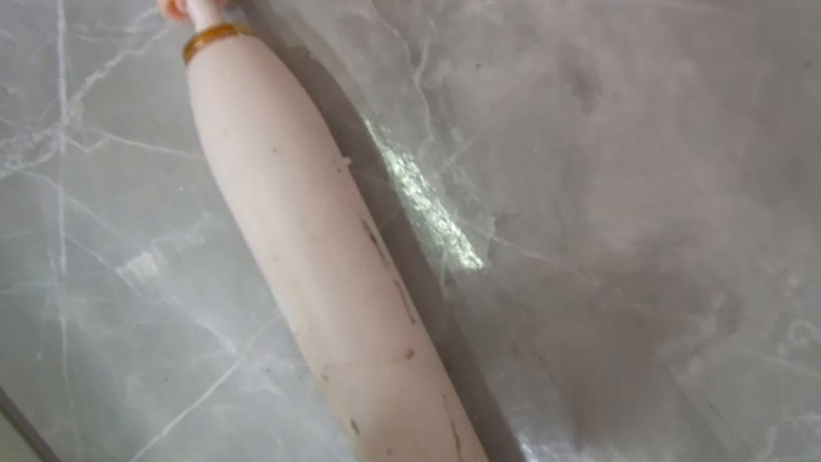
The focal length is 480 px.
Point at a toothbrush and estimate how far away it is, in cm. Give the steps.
Position in the image: (287, 188)
Opposite edges: (268, 282), (376, 228)
Apparent size = √((376 - 268)² + (282 - 228)²) = 121 px
Real size ≈ 2.3 cm
Distance = focal length · real size / apparent size = 480 · 2.3 / 121 = 9.1 cm
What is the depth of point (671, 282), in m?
0.10
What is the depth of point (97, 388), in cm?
13.2
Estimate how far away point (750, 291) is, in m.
0.10
